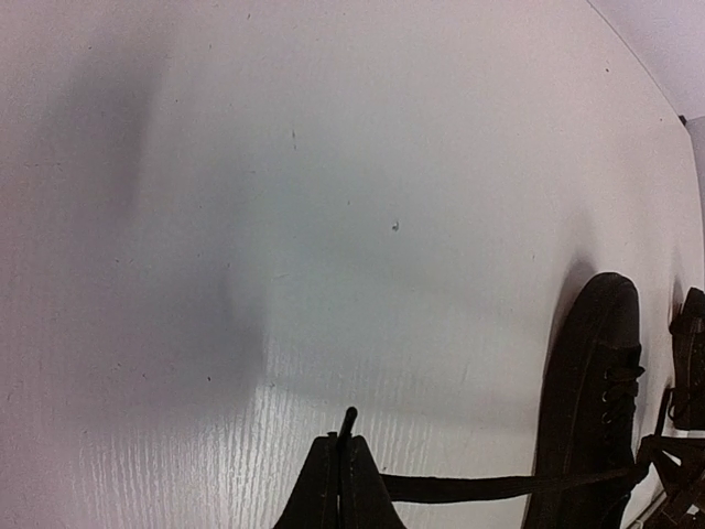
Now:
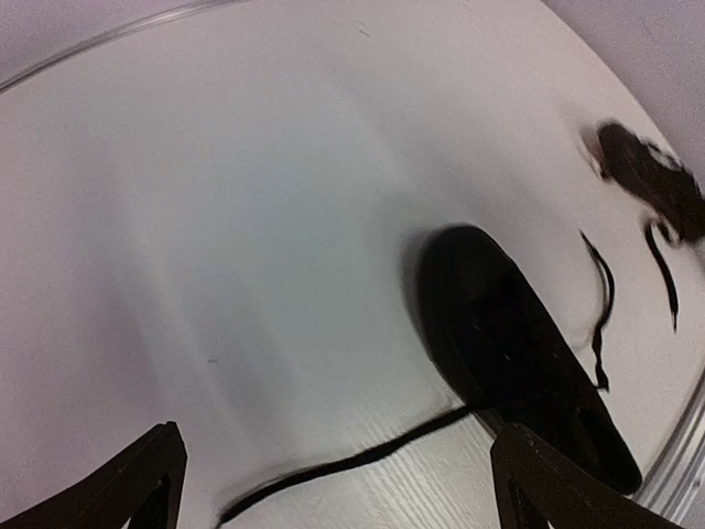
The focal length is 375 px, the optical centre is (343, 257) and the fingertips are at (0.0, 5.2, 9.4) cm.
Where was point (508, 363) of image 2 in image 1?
[600, 422]
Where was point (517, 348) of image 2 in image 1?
[611, 415]
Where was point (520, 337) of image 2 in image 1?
[620, 406]
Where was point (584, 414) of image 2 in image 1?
[613, 509]
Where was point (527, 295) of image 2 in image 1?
[637, 375]
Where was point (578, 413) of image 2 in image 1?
[612, 506]
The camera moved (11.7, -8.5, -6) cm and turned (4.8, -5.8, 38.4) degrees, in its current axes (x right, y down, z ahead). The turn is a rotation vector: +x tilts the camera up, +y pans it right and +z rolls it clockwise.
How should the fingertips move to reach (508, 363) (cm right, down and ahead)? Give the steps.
In image 1: (600, 422)
Lens distortion: too large to triangulate
Depth ≈ 23.1 cm
Right of the camera ≈ 11.2 cm
Down from the camera ≈ 7.1 cm
Offset = (right, down, depth) − fingertips = (11.2, 7.1, 23.1) − (0.0, 5.2, 9.4) = (11.2, 1.9, 13.7) cm
Would the fingertips close on that exact spot? no
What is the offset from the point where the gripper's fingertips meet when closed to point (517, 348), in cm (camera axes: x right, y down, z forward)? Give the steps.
In image 1: (611, 415)
Lens distortion: too large to triangulate
Depth ≈ 23.1 cm
Right of the camera ≈ 11.8 cm
Down from the camera ≈ 6.2 cm
Offset = (right, down, depth) − fingertips = (11.8, 6.2, 23.1) − (0.0, 5.2, 9.4) = (11.8, 1.0, 13.7) cm
Would the fingertips close on that exact spot? no
